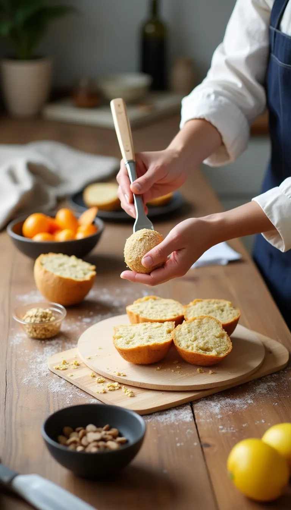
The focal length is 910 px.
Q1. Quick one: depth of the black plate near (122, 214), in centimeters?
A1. In this image, the depth of the black plate near (122, 214) is roughly 190 cm.

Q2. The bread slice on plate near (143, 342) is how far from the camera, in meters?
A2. Measured from the camera, the bread slice on plate near (143, 342) is 1.32 m away.

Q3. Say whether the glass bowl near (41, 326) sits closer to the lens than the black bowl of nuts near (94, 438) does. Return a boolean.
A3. false

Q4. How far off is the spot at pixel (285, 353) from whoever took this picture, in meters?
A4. The range from the camera to the spot at pixel (285, 353) is 1.37 m.

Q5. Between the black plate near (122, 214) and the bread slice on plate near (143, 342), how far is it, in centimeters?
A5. Measured in 3D, the distance from the bread slice on plate near (143, 342) to the black plate near (122, 214) is 62 cm.

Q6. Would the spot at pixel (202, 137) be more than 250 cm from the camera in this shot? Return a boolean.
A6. false

